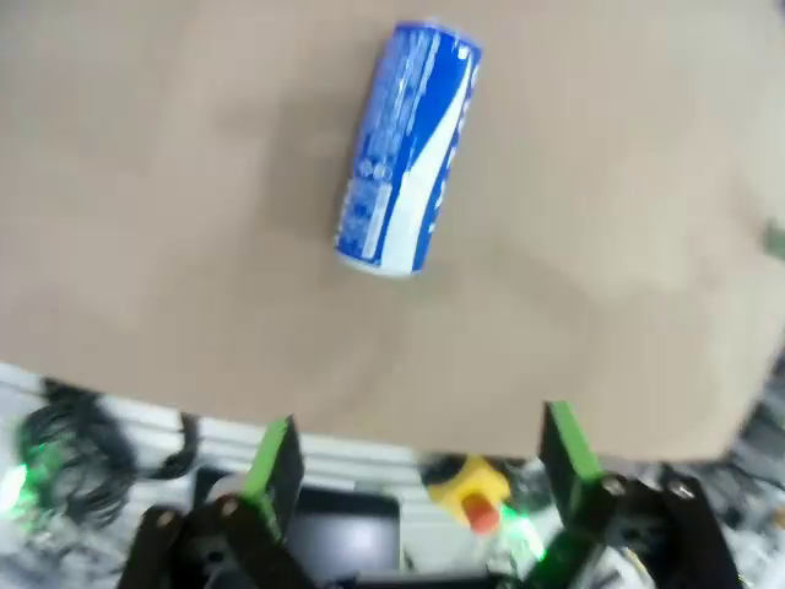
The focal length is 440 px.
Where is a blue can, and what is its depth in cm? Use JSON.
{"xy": [426, 70], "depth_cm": 20.0}
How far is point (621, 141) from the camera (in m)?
0.305
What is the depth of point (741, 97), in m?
0.332
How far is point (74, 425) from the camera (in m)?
0.359
